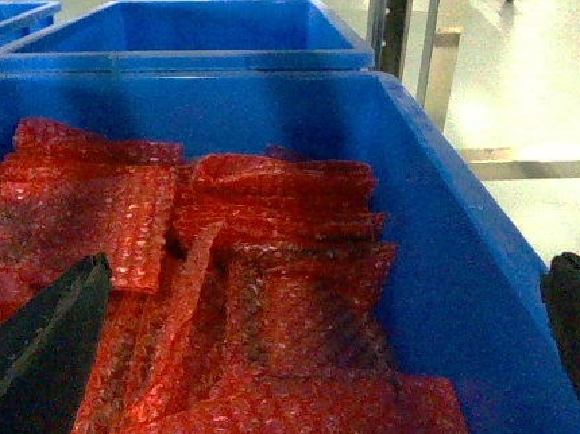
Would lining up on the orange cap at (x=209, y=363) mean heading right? Not in the image.
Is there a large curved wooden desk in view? No.
